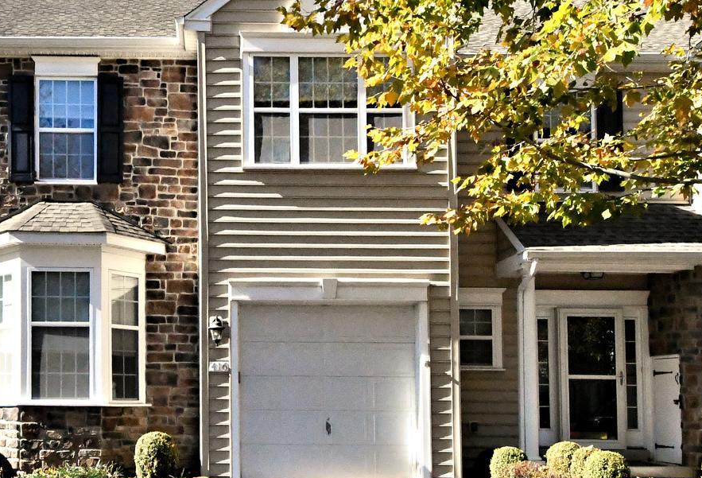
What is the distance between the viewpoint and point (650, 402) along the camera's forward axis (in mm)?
14957

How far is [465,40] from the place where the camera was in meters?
9.73

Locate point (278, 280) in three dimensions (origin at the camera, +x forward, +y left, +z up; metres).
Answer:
(13.00, 0.99, -0.57)

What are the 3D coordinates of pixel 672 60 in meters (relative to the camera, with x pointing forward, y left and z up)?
(12.58, -3.97, 2.19)

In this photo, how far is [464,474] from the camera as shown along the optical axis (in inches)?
532

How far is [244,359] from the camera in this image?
42.7ft

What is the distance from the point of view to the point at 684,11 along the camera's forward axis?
28.0 feet

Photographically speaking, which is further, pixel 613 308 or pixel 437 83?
pixel 613 308

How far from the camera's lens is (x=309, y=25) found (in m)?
9.78

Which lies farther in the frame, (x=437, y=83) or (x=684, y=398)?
(x=684, y=398)

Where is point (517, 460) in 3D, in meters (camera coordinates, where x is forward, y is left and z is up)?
(12.58, -2.17, -2.91)

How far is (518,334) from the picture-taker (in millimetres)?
14279

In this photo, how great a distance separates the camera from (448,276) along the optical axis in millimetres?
13294

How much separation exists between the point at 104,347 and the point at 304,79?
15.1ft

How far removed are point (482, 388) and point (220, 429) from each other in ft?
13.1

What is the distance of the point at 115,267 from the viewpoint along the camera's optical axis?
522 inches

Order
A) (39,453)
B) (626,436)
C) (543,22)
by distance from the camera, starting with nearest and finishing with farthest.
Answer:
(543,22) < (39,453) < (626,436)

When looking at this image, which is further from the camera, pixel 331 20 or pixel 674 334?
pixel 674 334

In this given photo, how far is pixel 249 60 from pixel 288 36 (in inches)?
24.8

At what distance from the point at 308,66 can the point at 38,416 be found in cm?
609

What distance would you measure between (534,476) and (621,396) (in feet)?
12.5

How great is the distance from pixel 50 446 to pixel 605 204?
26.1 ft

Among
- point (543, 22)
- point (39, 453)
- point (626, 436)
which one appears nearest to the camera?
point (543, 22)
